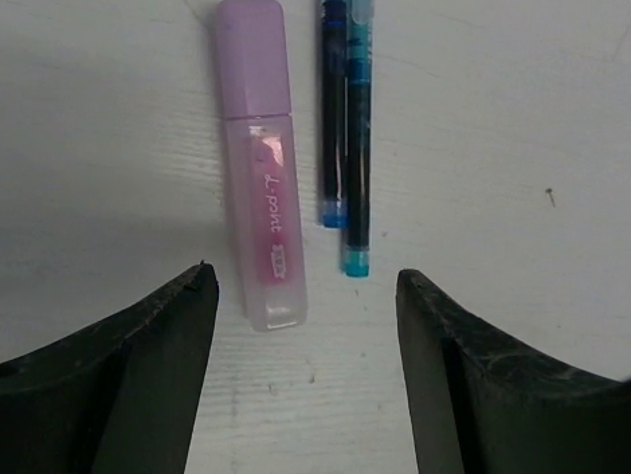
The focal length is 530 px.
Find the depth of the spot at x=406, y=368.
13.3 centimeters.
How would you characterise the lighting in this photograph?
Rather dim and muted.
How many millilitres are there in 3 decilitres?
There are 300 millilitres in 3 decilitres.
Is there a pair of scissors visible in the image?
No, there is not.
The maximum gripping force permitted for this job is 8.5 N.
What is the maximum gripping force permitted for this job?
The maximum permitted gripping force is 8.5 N.
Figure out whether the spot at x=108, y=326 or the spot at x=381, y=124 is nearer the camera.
The spot at x=108, y=326.
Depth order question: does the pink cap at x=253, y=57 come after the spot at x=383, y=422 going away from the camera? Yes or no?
No.
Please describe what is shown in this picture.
A pink marker with a pinkish-purple cap and two slender blue pen-like items lie on a pale surface, with two dark gripper fingers visible at the bottom.
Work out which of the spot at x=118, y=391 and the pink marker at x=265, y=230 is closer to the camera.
The spot at x=118, y=391.
